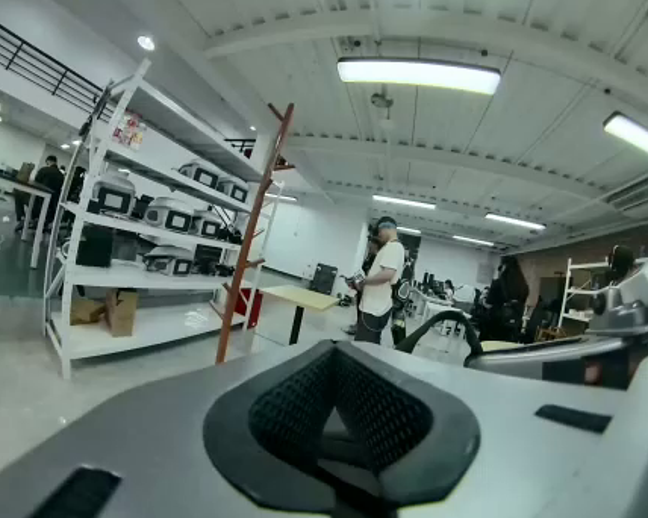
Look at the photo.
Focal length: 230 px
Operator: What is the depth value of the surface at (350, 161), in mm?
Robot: 3749 mm
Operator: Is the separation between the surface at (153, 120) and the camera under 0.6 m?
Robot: nope
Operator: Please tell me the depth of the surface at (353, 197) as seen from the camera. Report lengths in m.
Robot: 5.414 m
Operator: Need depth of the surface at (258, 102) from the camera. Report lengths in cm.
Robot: 243.3 cm
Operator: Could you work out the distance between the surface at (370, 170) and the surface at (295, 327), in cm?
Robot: 308.7 cm
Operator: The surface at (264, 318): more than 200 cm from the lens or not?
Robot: yep
